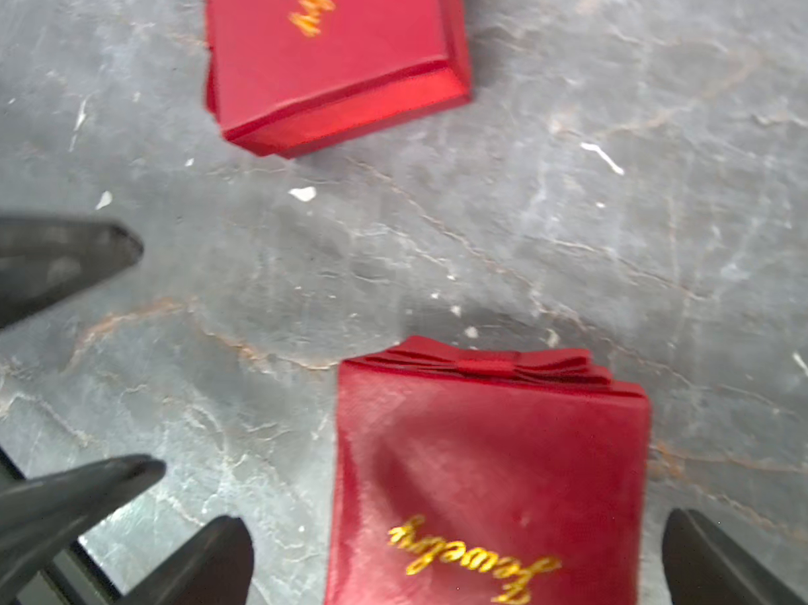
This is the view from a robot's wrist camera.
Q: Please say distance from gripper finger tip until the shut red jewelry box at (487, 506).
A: 1.9 cm.
